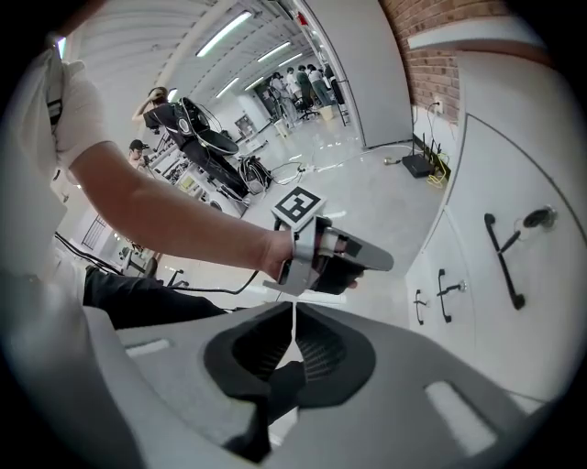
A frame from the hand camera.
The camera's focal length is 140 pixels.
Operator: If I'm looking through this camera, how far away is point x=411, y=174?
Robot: The distance from the camera to point x=411, y=174 is 76.2 cm.
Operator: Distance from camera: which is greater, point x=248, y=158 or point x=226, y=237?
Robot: Between point x=226, y=237 and point x=248, y=158, the one that lies farther from the camera is point x=248, y=158.
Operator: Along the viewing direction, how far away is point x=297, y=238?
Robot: Looking through the camera, point x=297, y=238 is about 18.2 cm away.
